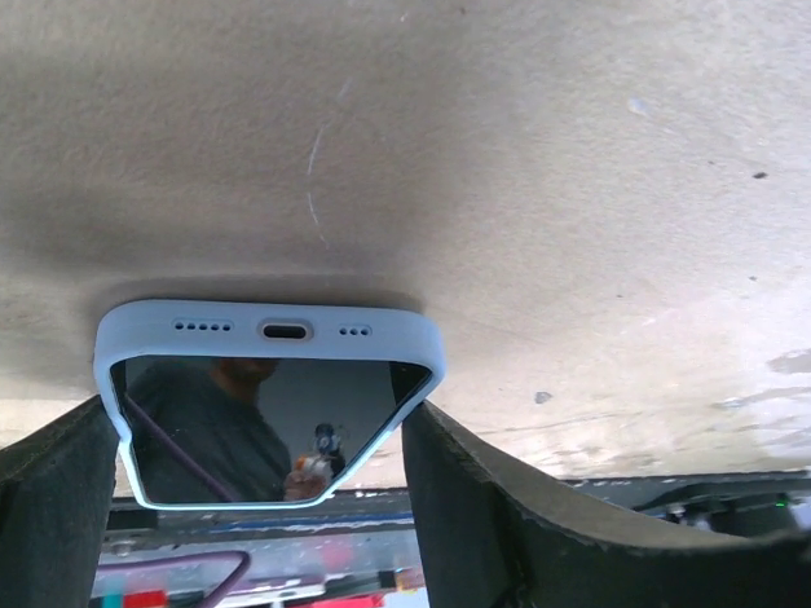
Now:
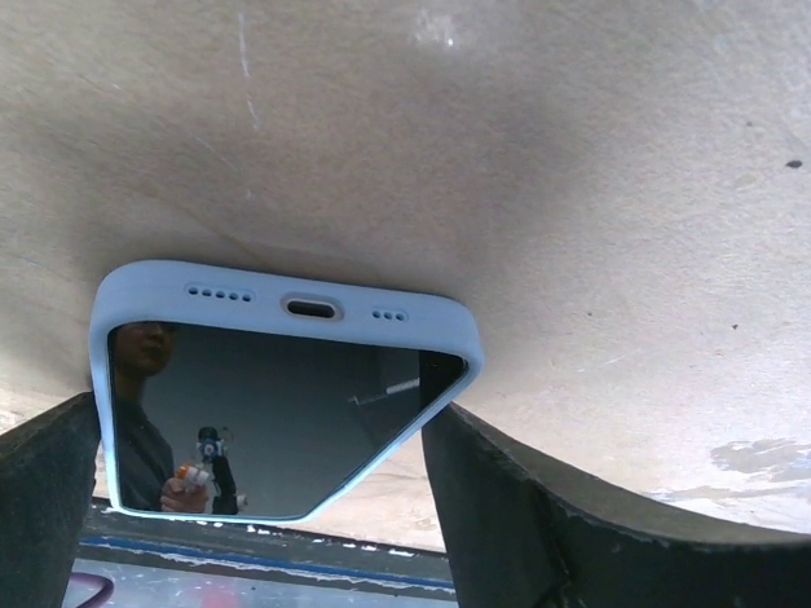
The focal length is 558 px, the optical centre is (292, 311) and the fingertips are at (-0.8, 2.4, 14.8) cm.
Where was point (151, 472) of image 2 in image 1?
[269, 467]
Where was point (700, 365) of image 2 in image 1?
[732, 308]
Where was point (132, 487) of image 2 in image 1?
[252, 481]
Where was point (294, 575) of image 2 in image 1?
[403, 523]
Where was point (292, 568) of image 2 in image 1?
[401, 518]
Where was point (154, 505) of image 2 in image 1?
[274, 496]
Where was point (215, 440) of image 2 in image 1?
[330, 434]
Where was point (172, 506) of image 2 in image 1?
[292, 495]
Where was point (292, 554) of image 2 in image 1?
[400, 506]
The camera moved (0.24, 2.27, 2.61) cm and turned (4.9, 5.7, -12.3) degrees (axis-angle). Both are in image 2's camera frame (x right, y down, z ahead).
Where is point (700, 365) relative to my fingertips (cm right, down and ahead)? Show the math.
In image 1: (732, 308)
Lens distortion: small
Corrected for the turn = (732, 308) rotated by (-4.9, -5.7, 12.3) degrees = (639, 437)
Shift in y = 437 - 365 = 72 px
Pixels from centre = 437 - 311 = 126 px
Depth = (focal length * move down - pixels from centre * move ahead) / shift = (558 * 2.27 - 126 * 2.61) / 72 = (1266.66 - 328.86) / 72 = 937.8 / 72 = 13.0 cm
Right of the camera = (x - centre x) * depth / focal length = (700 - 292) * 13.0 / 558 = 9.5 cm
Down from the camera = (y - centre y) * depth / focal length = (365 - 311) * 13.0 / 558 = 1.3 cm
From the fingertips = (right, down, depth) - fingertips = (9.5, 1.3, 13.0) - (-0.8, 2.4, 14.8) = (10.3, -1.1, -1.8) cm
If I closed now, would that point be between the fingertips? no
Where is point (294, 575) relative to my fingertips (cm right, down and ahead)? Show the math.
In image 1: (403, 523)
Lens distortion: small, but the point shifts too little to triangulate reliably
Depth by eye: about 34.8 cm
Right of the camera = (x - centre x) * depth / focal length = (294 - 292) * 34.8 / 558 = 0.1 cm
Down from the camera = (y - centre y) * depth / focal length = (575 - 311) * 34.8 / 558 = 16.5 cm
From the fingertips = (right, down, depth) - fingertips = (0.1, 16.5, 34.8) - (-0.8, 2.4, 14.8) = (0.9, 14.1, 20.0) cm
If I closed now, would that point be between the fingertips? no
